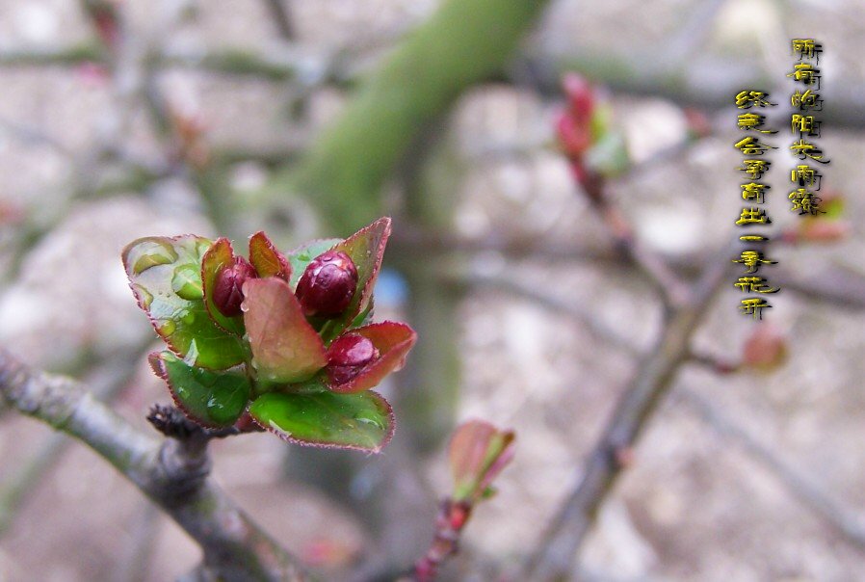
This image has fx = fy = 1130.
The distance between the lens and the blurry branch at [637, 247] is 271 millimeters.
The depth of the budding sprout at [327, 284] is 142 millimeters.
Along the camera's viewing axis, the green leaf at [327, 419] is 145 millimeters out.
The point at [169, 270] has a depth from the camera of 148 millimeters.
